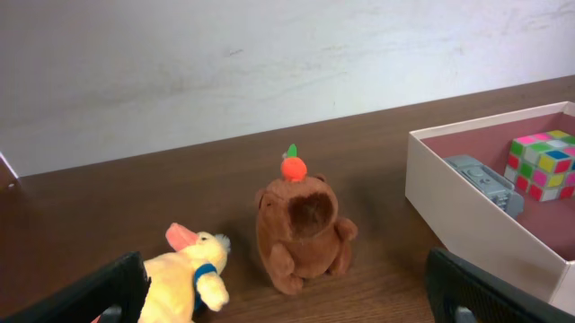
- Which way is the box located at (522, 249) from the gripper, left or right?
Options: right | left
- right
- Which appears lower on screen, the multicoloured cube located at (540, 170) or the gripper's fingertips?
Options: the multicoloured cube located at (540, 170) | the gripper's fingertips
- the gripper's fingertips
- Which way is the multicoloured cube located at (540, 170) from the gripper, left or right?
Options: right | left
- right
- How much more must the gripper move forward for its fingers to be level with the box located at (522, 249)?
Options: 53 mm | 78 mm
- 78 mm
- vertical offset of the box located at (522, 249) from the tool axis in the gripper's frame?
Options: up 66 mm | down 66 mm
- down 66 mm
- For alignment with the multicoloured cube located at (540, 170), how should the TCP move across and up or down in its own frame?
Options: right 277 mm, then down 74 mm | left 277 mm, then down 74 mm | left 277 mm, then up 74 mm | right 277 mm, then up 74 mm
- right 277 mm, then down 74 mm
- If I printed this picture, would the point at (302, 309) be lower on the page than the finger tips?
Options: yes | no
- yes
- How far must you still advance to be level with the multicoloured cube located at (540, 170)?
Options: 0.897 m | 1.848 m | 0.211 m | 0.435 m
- 0.211 m
